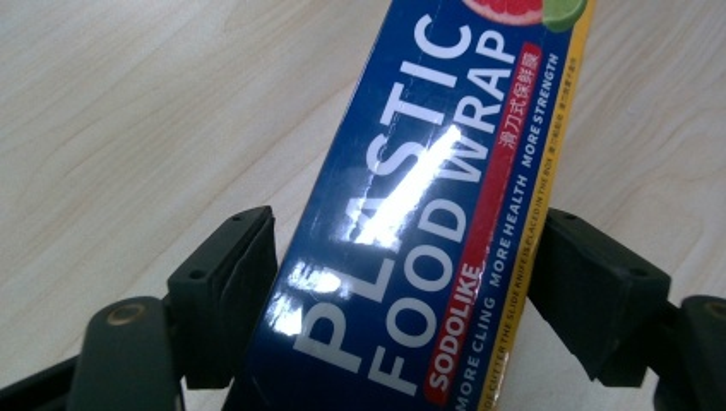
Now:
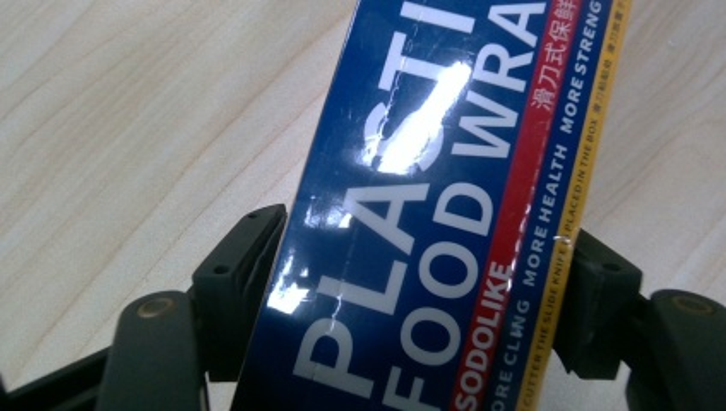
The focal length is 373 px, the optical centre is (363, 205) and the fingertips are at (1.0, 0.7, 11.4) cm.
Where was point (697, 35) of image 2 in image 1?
[651, 105]
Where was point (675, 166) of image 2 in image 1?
[642, 212]
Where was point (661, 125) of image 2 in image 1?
[627, 177]
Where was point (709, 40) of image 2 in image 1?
[661, 110]
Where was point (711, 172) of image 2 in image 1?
[673, 217]
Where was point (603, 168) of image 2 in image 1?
[580, 211]
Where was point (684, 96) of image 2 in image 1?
[644, 154]
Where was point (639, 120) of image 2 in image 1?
[608, 172]
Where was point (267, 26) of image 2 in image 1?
[292, 82]
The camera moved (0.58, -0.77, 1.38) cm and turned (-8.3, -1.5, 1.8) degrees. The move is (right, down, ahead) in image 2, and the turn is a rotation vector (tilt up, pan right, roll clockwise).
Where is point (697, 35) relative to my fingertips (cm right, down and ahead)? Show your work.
Match in image 1: (651, 105)
Lens distortion: small
Corrected for the turn = (651, 105) rotated by (8.3, 1.5, -1.8) degrees = (679, 31)
Disparity in x = 679 - 697 = -18 px
Pixels from centre = 679 - 363 = 316 px
Depth = (focal length * move right - pixels from centre * move ahead) / disparity = (373 * 0.58 - 316 * 1.38) / (-18) = (216.34 - 436.08) / (-18) = -219.74 / (-18) = 12.2 cm
Right of the camera = (x - centre x) * depth / focal length = (697 - 363) * 12.2 / 373 = 10.9 cm
Down from the camera = (y - centre y) * depth / focal length = (35 - 205) * 12.2 / 373 = -5.6 cm
Offset = (right, down, depth) - fingertips = (10.9, -5.6, 12.2) - (1.0, 0.7, 11.4) = (9.9, -6.3, 0.8) cm
If I closed now, would that point be between the fingertips? no
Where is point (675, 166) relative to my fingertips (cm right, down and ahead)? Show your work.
Match in image 1: (642, 212)
Lens distortion: small
Corrected for the turn = (642, 212) rotated by (8.3, 1.5, -1.8) degrees = (660, 148)
Disparity in y = 148 - 166 = -18 px
Pixels from centre = 148 - 205 = -57 px
Depth = (focal length * move down - pixels from centre * move ahead) / disparity = (373 * (-0.77) - (-57) * 1.38) / (-18) = (-287.21 - (-78.66)) / (-18) = -208.55 / (-18) = 11.6 cm
Right of the camera = (x - centre x) * depth / focal length = (675 - 363) * 11.6 / 373 = 9.7 cm
Down from the camera = (y - centre y) * depth / focal length = (166 - 205) * 11.6 / 373 = -1.2 cm
Offset = (right, down, depth) - fingertips = (9.7, -1.2, 11.6) - (1.0, 0.7, 11.4) = (8.7, -1.9, 0.2) cm
If I closed now, would that point be between the fingertips? no
